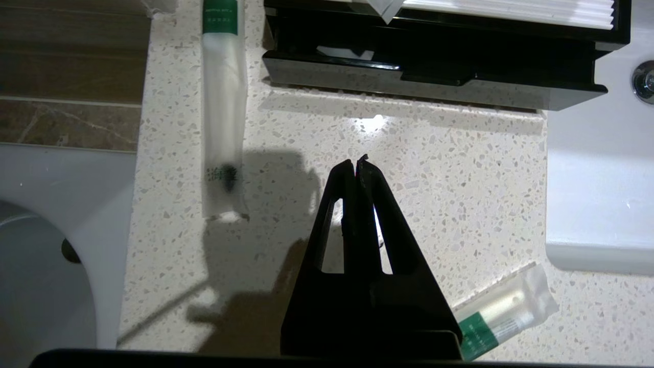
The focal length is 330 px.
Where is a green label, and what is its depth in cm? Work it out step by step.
Location: (228, 24)
Edges: (203, 17), (237, 17)
Size in pixels = 237 - 203 = 34 px
Real size ≈ 2.5 cm
Depth = focal length × real size / size in pixels = 330 × 2.5 / 34 = 24.3 cm
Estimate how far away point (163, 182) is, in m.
0.248
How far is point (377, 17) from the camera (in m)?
0.193
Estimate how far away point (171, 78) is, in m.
0.254
